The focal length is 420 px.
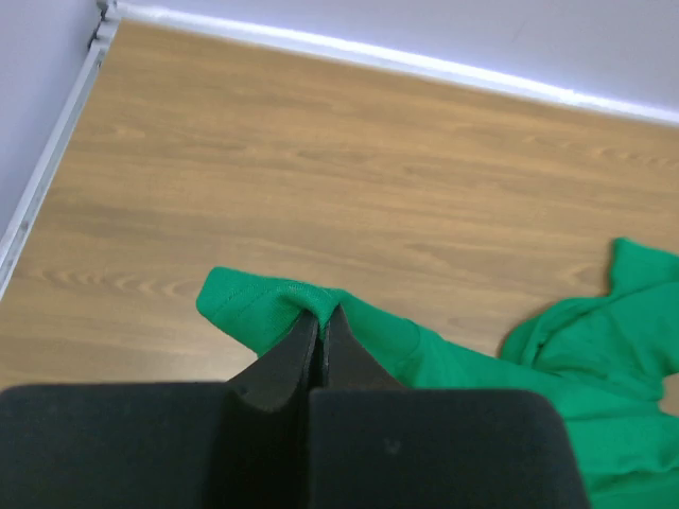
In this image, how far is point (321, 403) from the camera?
3.3cm

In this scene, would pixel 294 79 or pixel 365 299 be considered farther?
pixel 294 79

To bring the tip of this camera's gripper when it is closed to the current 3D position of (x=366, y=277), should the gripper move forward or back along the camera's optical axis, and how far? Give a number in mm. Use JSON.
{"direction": "forward", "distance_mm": 265}

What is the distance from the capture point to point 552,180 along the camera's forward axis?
486mm

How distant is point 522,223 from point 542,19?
0.23m

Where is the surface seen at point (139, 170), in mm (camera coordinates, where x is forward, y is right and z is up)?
(423, -208, 92)

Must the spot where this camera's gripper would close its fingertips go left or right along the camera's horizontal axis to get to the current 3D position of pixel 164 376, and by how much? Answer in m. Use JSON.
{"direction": "left", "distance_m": 0.148}

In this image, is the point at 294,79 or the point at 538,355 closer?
the point at 538,355

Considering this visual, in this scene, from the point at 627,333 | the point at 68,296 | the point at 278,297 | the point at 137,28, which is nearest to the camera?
the point at 278,297

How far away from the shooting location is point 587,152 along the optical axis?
0.51 meters

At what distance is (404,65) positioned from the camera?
0.52 meters

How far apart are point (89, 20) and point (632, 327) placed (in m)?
0.70

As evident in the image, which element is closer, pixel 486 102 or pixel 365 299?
pixel 365 299

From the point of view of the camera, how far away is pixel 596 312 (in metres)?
0.41

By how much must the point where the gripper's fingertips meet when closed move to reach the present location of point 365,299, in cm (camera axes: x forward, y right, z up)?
(25.5, 2.9, -2.0)

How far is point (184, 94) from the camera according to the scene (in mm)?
462

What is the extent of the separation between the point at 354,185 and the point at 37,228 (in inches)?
12.29

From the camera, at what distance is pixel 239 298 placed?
0.475 feet

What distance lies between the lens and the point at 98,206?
404mm

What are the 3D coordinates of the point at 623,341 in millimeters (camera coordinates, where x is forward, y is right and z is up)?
(402, 275, -81)

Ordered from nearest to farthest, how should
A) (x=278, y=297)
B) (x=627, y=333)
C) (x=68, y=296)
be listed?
(x=278, y=297), (x=68, y=296), (x=627, y=333)

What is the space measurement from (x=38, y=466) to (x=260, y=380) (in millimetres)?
52

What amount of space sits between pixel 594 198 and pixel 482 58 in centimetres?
22.0

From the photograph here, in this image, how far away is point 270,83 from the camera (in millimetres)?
483

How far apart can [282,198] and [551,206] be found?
0.30 m

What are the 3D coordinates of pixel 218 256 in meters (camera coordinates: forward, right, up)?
(0.402, -0.120, 0.003)

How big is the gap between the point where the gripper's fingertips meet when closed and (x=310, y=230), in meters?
0.28
